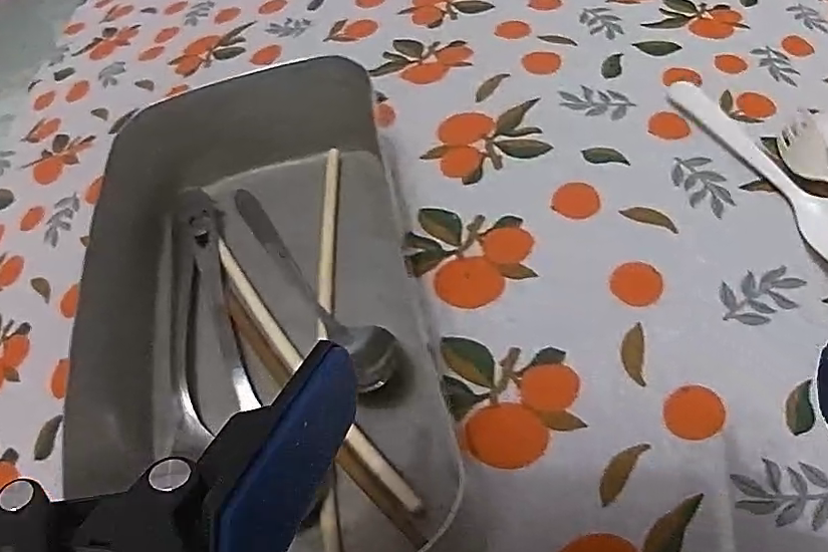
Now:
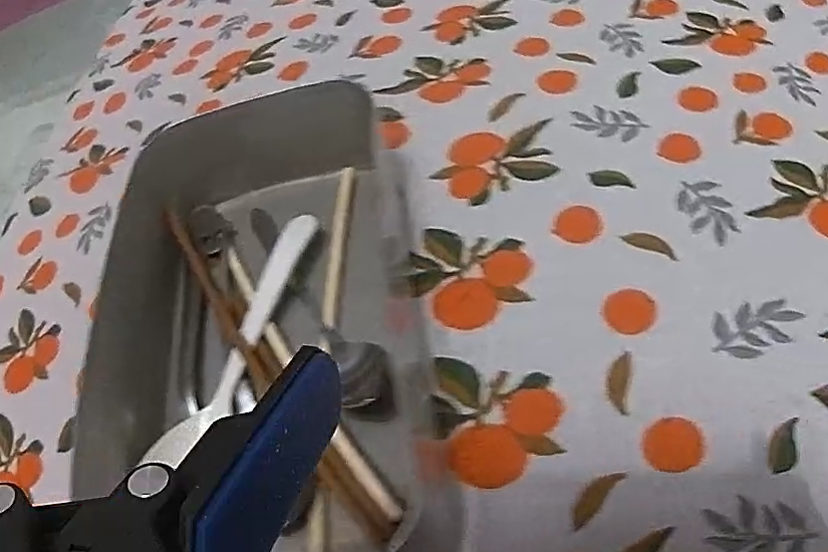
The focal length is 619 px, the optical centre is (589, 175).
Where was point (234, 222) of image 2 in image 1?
[220, 203]
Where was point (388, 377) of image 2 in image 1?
[396, 361]
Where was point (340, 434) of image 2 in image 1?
[355, 423]
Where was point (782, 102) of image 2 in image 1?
[764, 83]
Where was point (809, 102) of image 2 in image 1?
[789, 82]
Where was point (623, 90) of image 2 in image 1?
[608, 71]
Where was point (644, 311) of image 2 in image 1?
[651, 283]
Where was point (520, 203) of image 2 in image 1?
[515, 180]
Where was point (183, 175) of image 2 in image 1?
[160, 159]
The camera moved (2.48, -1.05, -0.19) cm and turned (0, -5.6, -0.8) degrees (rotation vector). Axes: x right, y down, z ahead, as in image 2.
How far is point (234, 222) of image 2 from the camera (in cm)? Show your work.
Same point in image 1: (220, 203)
Lens distortion: too large to triangulate
Depth by eye ~ 26.7 cm
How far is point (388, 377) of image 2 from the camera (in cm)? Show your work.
Same point in image 1: (396, 361)
Lens distortion: too large to triangulate
Depth by eye ~ 21.2 cm
